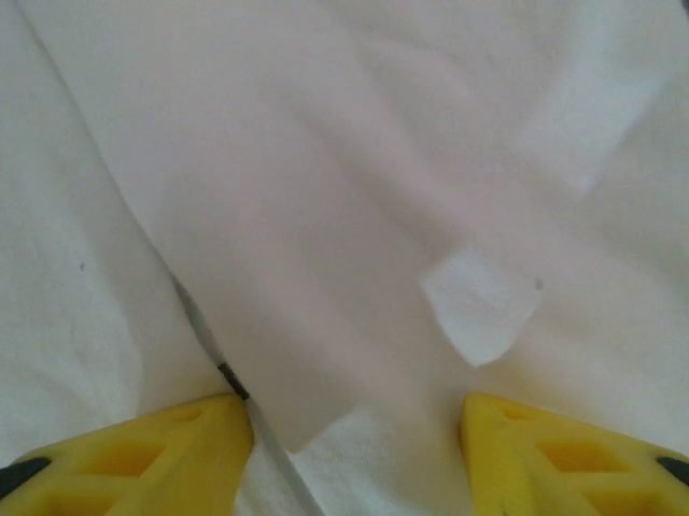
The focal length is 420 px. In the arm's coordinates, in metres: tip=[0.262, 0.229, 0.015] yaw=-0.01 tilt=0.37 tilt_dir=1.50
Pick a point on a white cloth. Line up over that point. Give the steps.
White cloth: pixel (305, 153)
Going straight down, the gripper lands at: (350, 412)
Gap right in the image ≈ -0.010 m
Gap up in the image ≈ 0.057 m
Image right, in the arm's axes = (cos(yaw), sin(yaw)) = (cos(-0.01), sin(-0.01)) = (1.000, -0.010)
Image up, in the arm's axes = (-sin(yaw), cos(yaw)) = (0.010, 1.000)
Move = gap right · image right + gap up · image up = -0.010 · (1.000, -0.010) + 0.057 · (0.010, 1.000) = (-0.009, 0.057) m
Target = tip + move = (0.262, 0.229) + (-0.009, 0.057) = (0.253, 0.286) m
Length of the move = √((-0.009)² + 0.057²) = 0.058 m
Lined up already (within 0.02 m)? 0.058 ≥ 0.02, so no
